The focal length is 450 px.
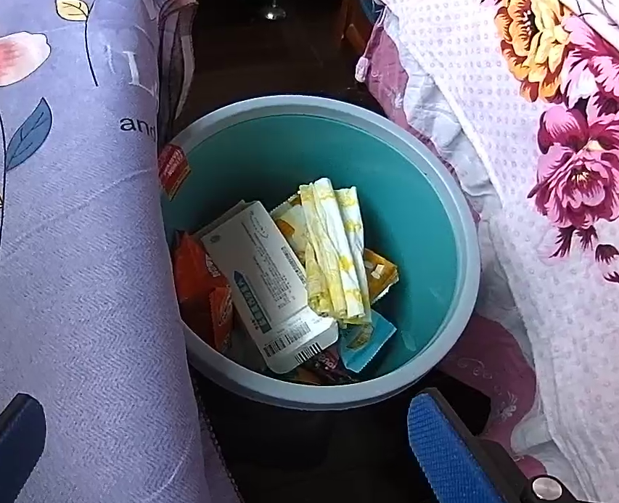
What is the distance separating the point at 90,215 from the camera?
205 millimetres

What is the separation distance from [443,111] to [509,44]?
0.467ft

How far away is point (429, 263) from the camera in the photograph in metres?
0.355

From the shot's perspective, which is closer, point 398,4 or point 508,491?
point 508,491

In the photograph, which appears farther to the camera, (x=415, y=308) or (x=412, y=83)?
(x=412, y=83)

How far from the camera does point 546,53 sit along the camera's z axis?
12.98 inches

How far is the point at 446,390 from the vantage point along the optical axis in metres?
0.560

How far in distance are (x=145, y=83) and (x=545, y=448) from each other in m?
0.466

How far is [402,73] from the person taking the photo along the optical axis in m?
0.593

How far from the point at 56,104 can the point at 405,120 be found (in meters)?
0.443

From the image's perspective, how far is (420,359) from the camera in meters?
0.254

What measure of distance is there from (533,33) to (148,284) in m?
0.389

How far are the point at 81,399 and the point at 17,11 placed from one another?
352 mm

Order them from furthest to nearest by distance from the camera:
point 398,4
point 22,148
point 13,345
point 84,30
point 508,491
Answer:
point 398,4
point 84,30
point 22,148
point 13,345
point 508,491

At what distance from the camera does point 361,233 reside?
36.2 cm

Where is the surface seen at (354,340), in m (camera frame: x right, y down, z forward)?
(0.038, 0.071, 0.356)

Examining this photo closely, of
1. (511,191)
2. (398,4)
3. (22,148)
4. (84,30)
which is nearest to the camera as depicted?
(22,148)

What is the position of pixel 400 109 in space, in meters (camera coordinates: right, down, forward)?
(0.136, -0.201, 0.610)

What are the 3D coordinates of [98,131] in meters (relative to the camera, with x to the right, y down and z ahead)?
(-0.119, -0.072, 0.230)

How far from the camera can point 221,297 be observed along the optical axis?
30.0 cm

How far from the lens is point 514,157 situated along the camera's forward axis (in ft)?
1.329

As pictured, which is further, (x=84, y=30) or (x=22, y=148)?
(x=84, y=30)

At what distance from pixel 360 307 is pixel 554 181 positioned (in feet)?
0.676
